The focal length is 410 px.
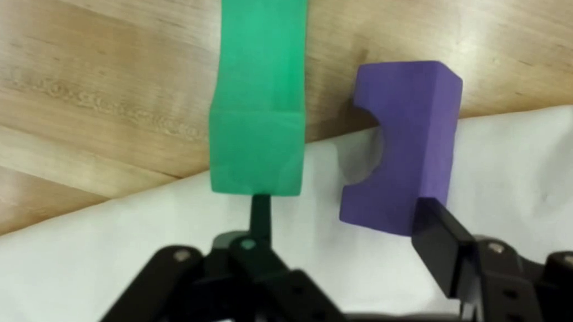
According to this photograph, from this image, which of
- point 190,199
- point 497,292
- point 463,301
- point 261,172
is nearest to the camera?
point 497,292

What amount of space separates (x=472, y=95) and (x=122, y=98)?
190 millimetres

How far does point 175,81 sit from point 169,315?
0.508ft

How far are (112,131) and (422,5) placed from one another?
179mm

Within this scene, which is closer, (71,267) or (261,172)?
(261,172)

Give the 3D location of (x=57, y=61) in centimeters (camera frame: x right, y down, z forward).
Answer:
(-12.3, -5.4, 21.7)

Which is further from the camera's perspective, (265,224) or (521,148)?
(521,148)

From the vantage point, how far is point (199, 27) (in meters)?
0.211

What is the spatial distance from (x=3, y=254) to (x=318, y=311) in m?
0.229

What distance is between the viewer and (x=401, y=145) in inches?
6.91

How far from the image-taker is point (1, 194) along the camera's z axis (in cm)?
24.4

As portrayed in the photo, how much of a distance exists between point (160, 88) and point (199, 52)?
0.097 ft

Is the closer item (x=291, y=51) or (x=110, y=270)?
(x=291, y=51)

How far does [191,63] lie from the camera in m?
0.217

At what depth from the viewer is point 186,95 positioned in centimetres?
22.3

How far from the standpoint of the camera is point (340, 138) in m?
0.222

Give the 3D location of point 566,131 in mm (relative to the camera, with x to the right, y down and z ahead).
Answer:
(134, -14, 201)

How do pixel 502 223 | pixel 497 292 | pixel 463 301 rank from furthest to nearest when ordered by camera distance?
pixel 502 223 → pixel 463 301 → pixel 497 292

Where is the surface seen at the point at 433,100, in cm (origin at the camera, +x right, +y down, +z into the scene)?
(5.9, -2.4, 16.7)

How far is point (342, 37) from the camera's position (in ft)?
0.700

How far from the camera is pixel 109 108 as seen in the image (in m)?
0.226

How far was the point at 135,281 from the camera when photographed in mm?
100

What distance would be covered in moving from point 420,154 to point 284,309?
106 mm
